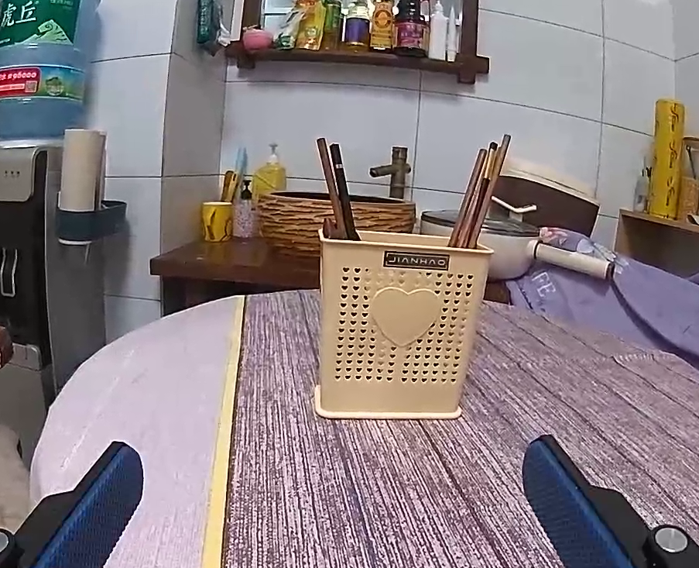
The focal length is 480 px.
1. Can you measure point (273, 186) to point (199, 157)? (in m) Return JSON.
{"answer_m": 0.23}
2. Can you measure point (405, 149) to point (473, 442)? (in m) Return JSON.
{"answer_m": 1.06}
3. Can you measure point (381, 66) to point (570, 556)? (in m) Return JSON.
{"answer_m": 1.43}
4. what depth is point (273, 186) at
(in m) Return JSON.
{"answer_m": 1.35}
5. I'm trying to figure out how much farther back point (381, 66) is than point (570, 556). Any idea? (in m) Return JSON.
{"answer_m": 1.24}
